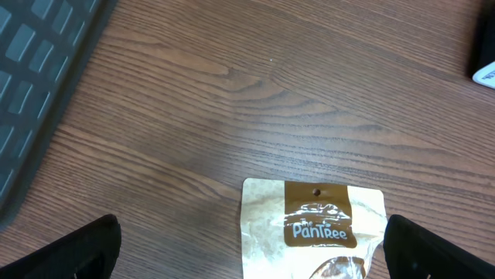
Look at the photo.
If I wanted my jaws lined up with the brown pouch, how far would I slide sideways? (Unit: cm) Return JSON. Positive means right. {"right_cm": 6.5}
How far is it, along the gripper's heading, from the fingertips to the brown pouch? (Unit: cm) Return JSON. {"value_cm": 11.4}
